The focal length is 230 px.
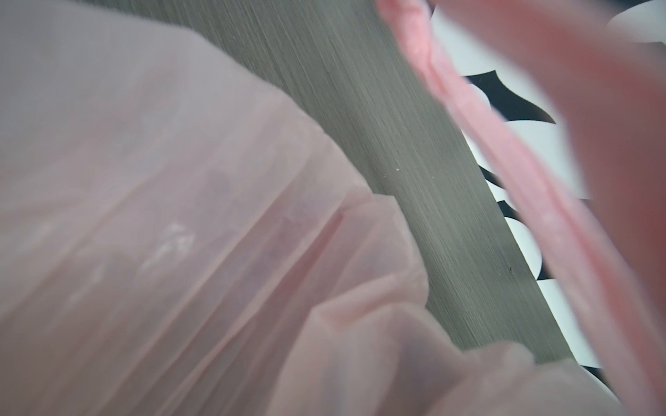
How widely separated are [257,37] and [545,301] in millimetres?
452

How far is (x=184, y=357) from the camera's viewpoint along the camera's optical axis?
11.2cm

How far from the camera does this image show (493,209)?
312 mm

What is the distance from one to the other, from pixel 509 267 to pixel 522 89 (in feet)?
0.698

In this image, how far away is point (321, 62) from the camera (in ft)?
0.776

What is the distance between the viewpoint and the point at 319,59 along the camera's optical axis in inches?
9.34

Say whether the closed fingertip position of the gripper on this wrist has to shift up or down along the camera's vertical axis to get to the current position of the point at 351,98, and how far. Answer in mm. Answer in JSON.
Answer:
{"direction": "up", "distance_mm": 160}

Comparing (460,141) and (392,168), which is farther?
(460,141)

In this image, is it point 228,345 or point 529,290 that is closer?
point 228,345

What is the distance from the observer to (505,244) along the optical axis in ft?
0.993

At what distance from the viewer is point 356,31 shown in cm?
28.0

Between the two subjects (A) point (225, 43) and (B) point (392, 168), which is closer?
(A) point (225, 43)

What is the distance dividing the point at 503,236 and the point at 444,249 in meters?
0.126

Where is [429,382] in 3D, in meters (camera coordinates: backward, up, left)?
(-0.078, -0.054, -0.038)

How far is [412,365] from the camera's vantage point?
0.387 ft

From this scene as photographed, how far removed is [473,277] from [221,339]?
0.257m

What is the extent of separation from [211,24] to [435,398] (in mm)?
262

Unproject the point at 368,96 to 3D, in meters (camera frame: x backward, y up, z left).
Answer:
(-0.257, 0.117, -0.056)

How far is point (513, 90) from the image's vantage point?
0.303 metres

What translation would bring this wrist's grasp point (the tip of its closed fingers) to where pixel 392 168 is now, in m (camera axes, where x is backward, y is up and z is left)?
(-0.147, 0.091, -0.078)

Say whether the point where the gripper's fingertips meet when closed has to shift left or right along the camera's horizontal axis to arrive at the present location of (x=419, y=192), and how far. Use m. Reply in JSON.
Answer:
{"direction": "right", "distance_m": 0.110}

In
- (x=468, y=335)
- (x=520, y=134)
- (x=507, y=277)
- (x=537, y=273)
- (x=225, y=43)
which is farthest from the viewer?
(x=537, y=273)

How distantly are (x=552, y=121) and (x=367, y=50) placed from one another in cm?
24.1

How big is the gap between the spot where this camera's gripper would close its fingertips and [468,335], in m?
0.208

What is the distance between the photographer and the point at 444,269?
0.774ft

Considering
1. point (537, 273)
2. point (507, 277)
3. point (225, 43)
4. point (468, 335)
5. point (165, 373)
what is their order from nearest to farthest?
point (165, 373) → point (225, 43) → point (468, 335) → point (507, 277) → point (537, 273)

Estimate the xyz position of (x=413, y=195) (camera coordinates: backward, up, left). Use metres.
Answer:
(-0.246, 0.014, -0.102)
